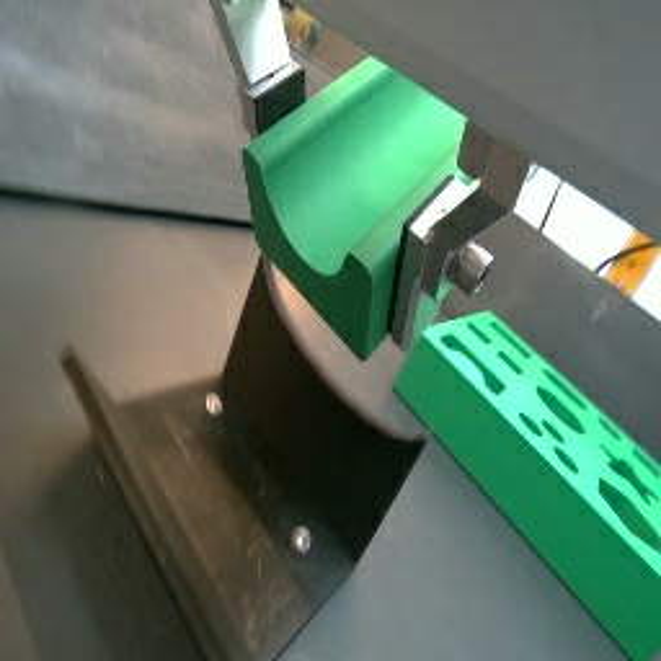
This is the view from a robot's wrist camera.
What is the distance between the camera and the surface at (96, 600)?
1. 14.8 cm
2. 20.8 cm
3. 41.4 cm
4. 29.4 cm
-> 1.
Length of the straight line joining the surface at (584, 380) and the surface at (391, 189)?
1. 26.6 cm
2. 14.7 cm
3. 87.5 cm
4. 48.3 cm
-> 4.
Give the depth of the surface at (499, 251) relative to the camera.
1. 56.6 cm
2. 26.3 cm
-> 1.
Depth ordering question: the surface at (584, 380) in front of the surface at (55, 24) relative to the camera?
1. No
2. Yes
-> 1.
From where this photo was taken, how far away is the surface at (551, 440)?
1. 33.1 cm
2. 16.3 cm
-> 1.
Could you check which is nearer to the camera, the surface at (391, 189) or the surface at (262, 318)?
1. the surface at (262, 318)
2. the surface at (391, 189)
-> 2.
